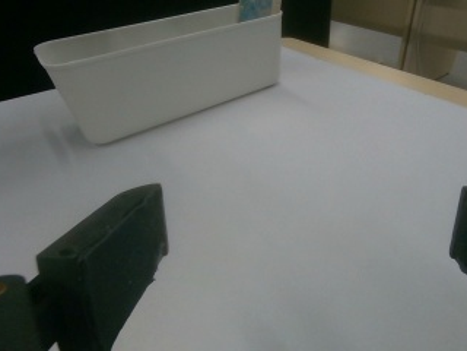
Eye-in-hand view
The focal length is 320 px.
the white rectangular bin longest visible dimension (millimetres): 257
